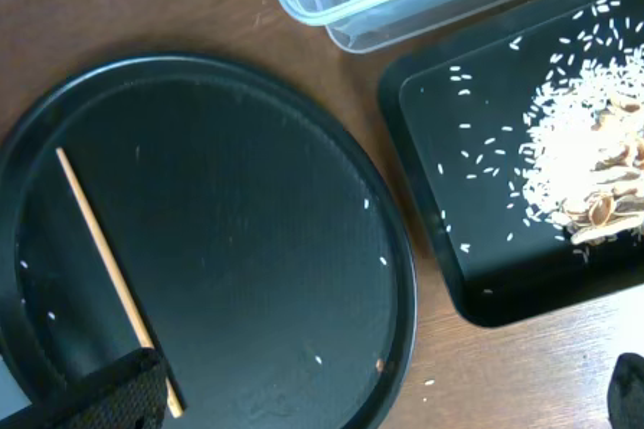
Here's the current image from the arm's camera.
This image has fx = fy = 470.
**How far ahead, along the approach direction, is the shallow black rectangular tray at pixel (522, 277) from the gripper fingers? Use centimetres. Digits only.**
21.4

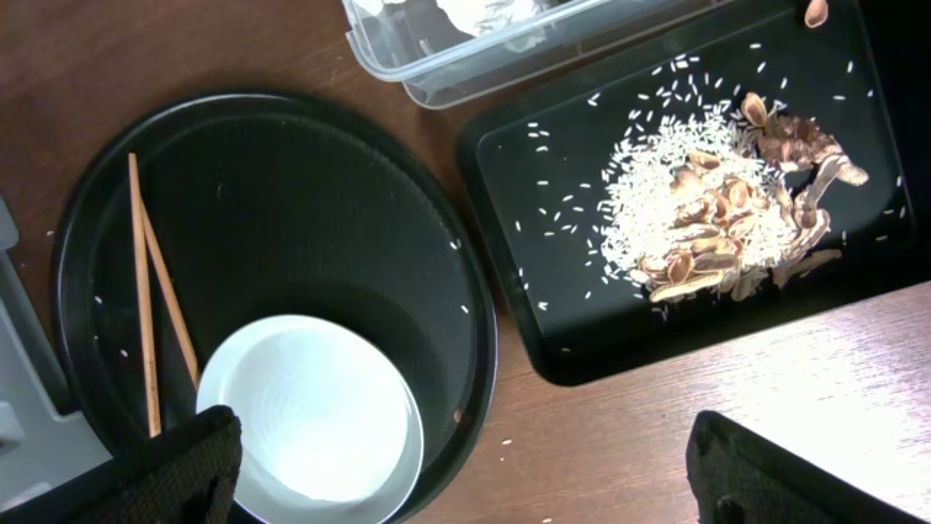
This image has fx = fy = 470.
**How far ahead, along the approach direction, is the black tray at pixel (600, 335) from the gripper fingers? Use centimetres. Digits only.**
21.4

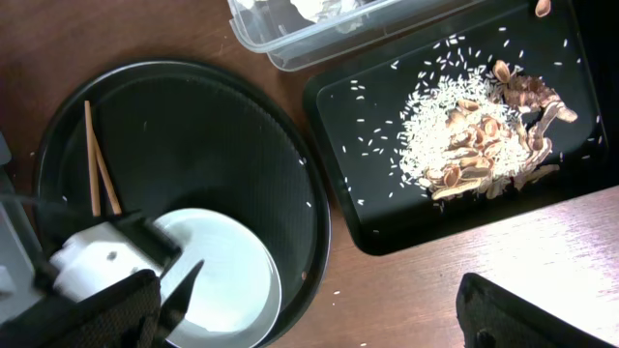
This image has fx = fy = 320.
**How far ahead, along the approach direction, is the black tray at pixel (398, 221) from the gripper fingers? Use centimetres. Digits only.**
21.4

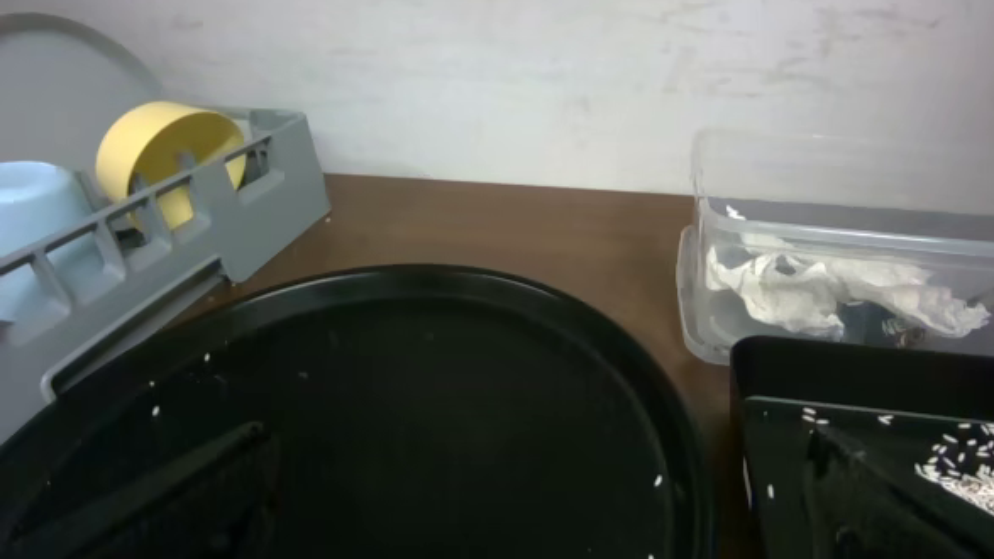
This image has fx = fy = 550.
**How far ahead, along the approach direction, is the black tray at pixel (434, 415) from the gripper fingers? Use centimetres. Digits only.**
17.9

